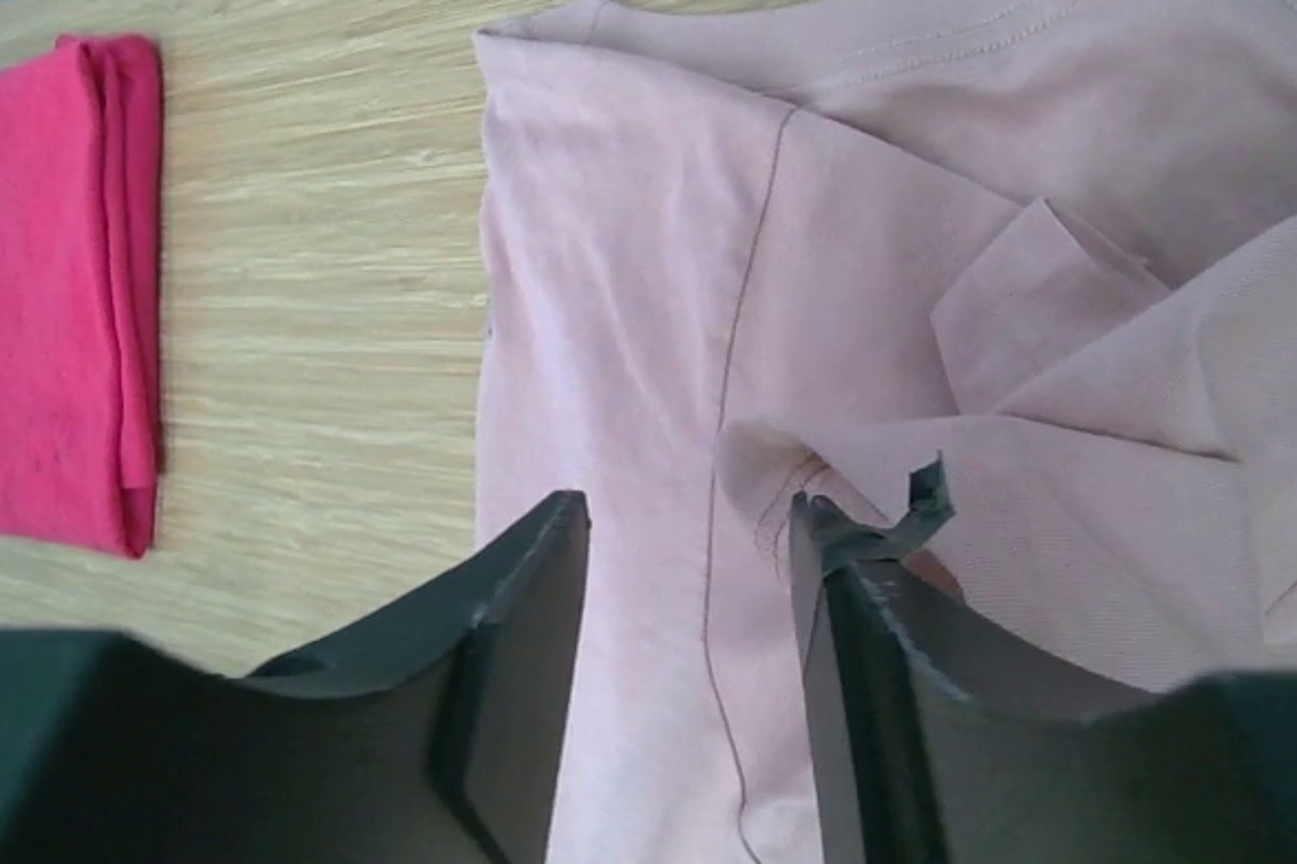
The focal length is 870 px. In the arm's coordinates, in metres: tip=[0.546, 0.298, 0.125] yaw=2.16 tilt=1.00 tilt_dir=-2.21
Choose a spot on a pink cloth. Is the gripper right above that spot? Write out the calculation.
Pink cloth: at (1044, 213)
Where the gripper would land: (750, 505)
Offset right in the image ≈ 0.050 m
Offset up in the image ≈ 0.066 m
Image right, in the arm's axes = (cos(yaw), sin(yaw)) = (cos(2.16), sin(2.16)) = (-0.556, 0.831)
Image up, in the arm's axes = (-sin(yaw), cos(yaw)) = (-0.831, -0.556)
Move = offset right × image right + offset up × image up = 0.050 × (-0.556, 0.831) + 0.066 × (-0.831, -0.556) = (-0.083, 0.005) m
New position = tip + move = (0.546, 0.298) + (-0.083, 0.005) = (0.463, 0.303) m
Distance to move = √((-0.083)² + 0.005²) = 0.083 m
Lined up (within 0.02 m)? 0.083 ≥ 0.02, so no
